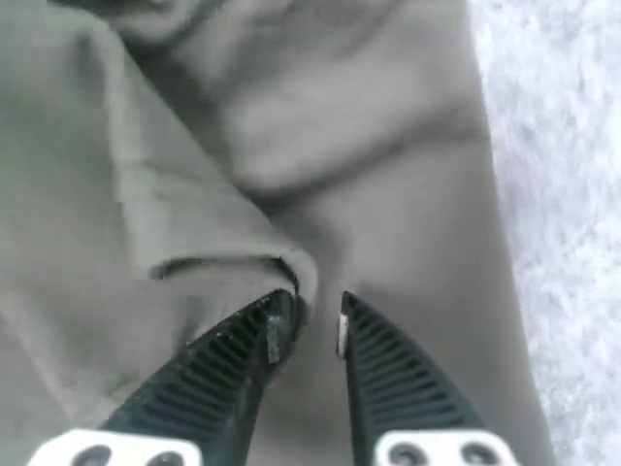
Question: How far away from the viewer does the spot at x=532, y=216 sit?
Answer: About 14.9 cm.

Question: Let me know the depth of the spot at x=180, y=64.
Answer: Somewhere near 12.3 cm.

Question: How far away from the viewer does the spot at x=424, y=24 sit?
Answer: Approximately 12.6 cm.

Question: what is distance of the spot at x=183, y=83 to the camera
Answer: It's roughly 12.5 cm from the lens.

